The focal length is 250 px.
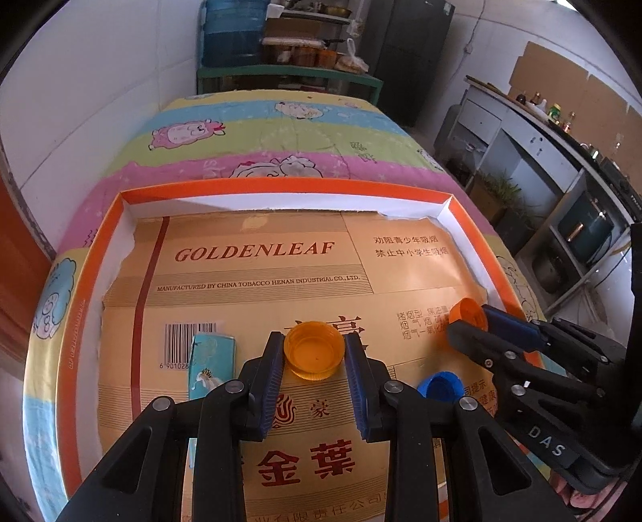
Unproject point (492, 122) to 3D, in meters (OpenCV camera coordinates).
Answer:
(0.939, -0.816, 0.878)

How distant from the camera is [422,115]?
1.888 m

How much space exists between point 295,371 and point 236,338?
3.7 centimetres

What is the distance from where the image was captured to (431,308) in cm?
16.1

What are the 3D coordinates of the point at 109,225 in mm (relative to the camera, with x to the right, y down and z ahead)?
(-149, -36, 129)

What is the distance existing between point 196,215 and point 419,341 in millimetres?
188

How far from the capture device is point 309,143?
290 mm

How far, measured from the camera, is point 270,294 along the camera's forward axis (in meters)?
0.149

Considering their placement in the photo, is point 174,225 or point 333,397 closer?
point 333,397

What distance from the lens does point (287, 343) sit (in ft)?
0.386

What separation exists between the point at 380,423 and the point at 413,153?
1.283 feet

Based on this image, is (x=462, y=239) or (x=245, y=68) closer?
(x=462, y=239)

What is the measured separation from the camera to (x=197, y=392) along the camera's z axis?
9.6cm

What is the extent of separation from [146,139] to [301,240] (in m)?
0.313

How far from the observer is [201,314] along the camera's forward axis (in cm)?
13.1

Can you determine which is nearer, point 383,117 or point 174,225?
point 174,225

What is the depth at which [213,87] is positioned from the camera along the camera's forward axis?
3.600 ft
